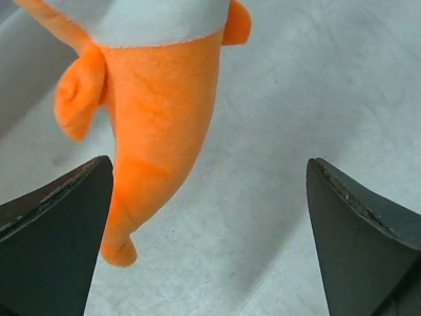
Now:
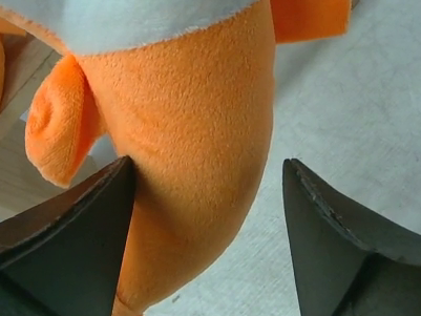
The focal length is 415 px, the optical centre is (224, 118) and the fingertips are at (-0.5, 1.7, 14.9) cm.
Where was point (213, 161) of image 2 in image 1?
[195, 118]
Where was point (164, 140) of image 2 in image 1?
[168, 105]
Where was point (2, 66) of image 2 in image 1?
out of view
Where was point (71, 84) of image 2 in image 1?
[98, 67]
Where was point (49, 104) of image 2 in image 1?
[78, 81]
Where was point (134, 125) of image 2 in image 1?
[146, 96]
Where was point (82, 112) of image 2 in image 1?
[103, 87]
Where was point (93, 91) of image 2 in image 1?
[111, 72]
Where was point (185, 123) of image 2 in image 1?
[182, 94]
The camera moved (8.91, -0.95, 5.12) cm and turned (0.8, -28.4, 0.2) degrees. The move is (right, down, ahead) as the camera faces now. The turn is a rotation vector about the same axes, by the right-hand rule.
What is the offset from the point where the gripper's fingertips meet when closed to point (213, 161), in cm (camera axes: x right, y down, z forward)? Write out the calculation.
Same point in image 1: (195, 118)
Lens distortion: small
Corrected for the turn = (195, 118) rotated by (-0.8, 28.4, -0.2) degrees = (412, 124)
Disparity in x = 412 - 213 = 199 px
Pixels from centre = 412 - 224 = 188 px
Depth = (focal length * move right - pixels from centre * move ahead) / disparity = (415 * 8.91 - 188 * 5.12) / 199 = (3697.65 - 962.56) / 199 = 2735.09 / 199 = 13.7 cm
Right of the camera = (x - centre x) * depth / focal length = (213 - 224) * 13.7 / 415 = -0.4 cm
Down from the camera = (y - centre y) * depth / focal length = (161 - 118) * 13.7 / 415 = 1.4 cm
From the fingertips = (right, down, depth) - fingertips = (-0.4, 1.4, 13.7) - (-0.5, 1.7, 14.9) = (0.1, -0.3, -1.2) cm
Between the fingers? maybe
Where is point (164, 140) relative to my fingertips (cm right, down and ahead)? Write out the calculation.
Same point in image 1: (168, 105)
Lens distortion: small
Corrected for the turn = (168, 105) rotated by (-0.8, 28.4, -0.2) degrees = (381, 110)
Disparity in x = 381 - 164 = 217 px
Pixels from centre = 381 - 224 = 157 px
Depth = (focal length * move right - pixels from centre * move ahead) / disparity = (415 * 8.91 - 157 * 5.12) / 217 = (3697.65 - 803.84) / 217 = 2893.81 / 217 = 13.3 cm
Right of the camera = (x - centre x) * depth / focal length = (164 - 224) * 13.3 / 415 = -1.9 cm
Down from the camera = (y - centre y) * depth / focal length = (140 - 118) * 13.3 / 415 = 0.7 cm
From the fingertips = (right, down, depth) - fingertips = (-1.9, 0.7, 13.3) - (-0.5, 1.7, 14.9) = (-1.4, -1.0, -1.6) cm
Between the fingers? no
